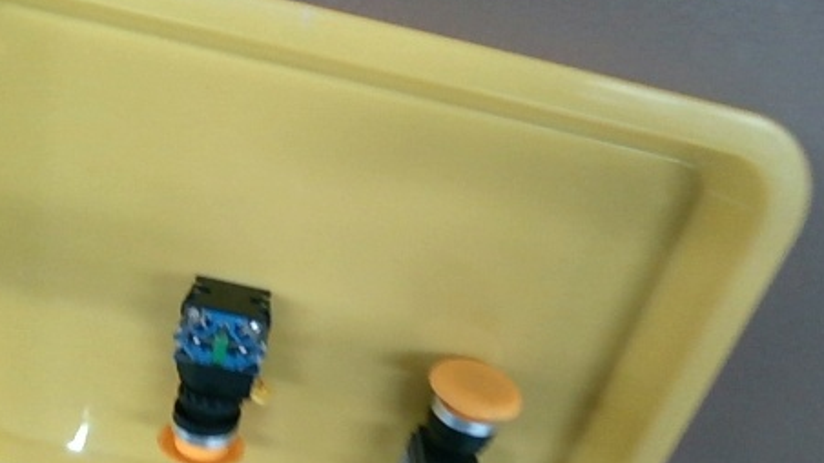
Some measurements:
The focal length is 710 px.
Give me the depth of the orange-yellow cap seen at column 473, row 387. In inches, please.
roughly 11.5 in
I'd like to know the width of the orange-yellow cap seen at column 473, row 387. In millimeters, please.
roughly 40 mm
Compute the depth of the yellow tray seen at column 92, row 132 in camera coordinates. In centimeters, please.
roughly 26.9 cm
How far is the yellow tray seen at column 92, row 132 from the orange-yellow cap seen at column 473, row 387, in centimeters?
roughly 18.2 cm
